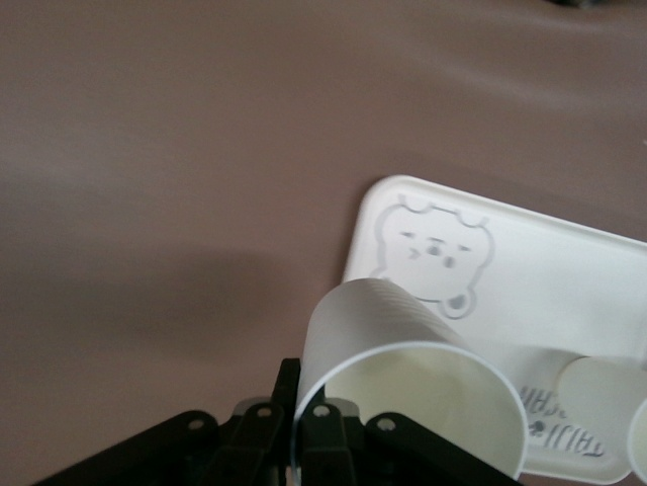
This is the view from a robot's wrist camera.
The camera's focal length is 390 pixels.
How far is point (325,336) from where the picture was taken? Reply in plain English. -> The depth is 146 mm.
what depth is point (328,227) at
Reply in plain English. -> Maybe 305 mm.
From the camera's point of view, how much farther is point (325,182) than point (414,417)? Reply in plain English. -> by 123 mm
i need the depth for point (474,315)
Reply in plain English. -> It's 326 mm away.
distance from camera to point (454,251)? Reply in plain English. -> It's about 319 mm away.
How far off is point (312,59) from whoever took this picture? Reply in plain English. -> 295 mm.
